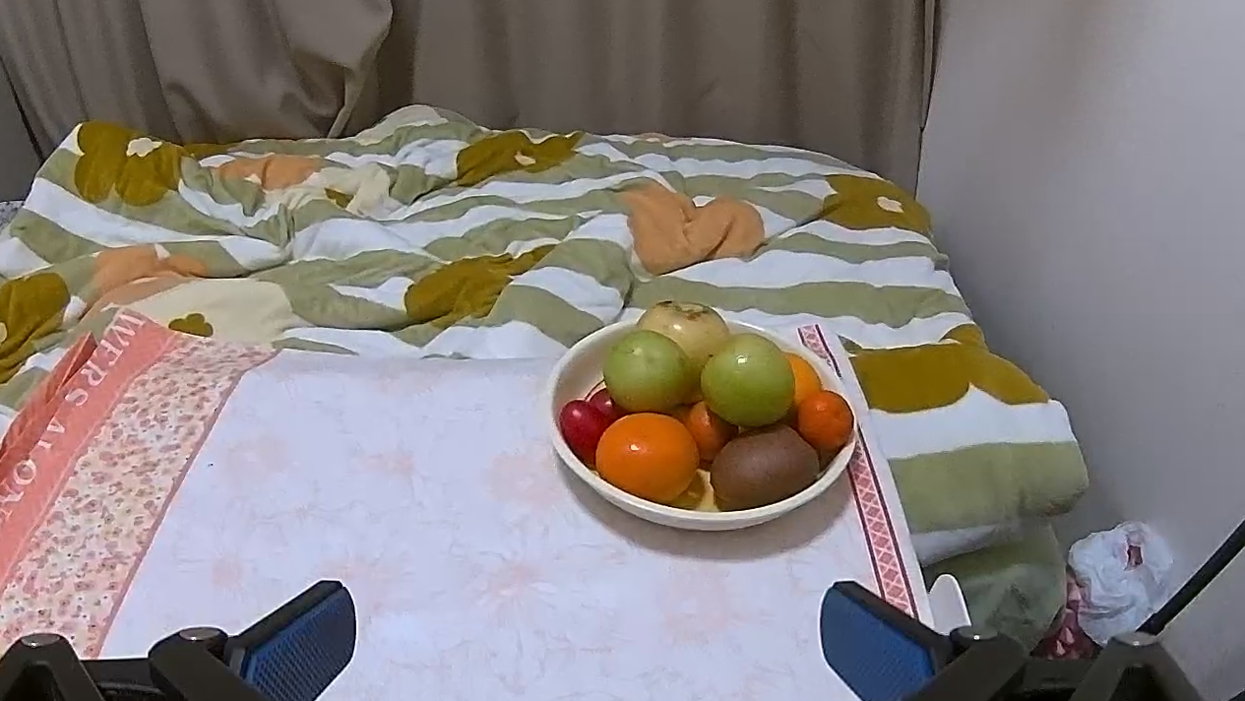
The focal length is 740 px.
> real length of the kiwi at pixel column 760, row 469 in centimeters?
About 6.4 cm
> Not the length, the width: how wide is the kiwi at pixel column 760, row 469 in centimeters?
About 4.2 cm
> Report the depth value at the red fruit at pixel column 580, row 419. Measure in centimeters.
About 44.6 cm
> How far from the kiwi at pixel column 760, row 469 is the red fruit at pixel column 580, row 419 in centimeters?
About 11.2 cm
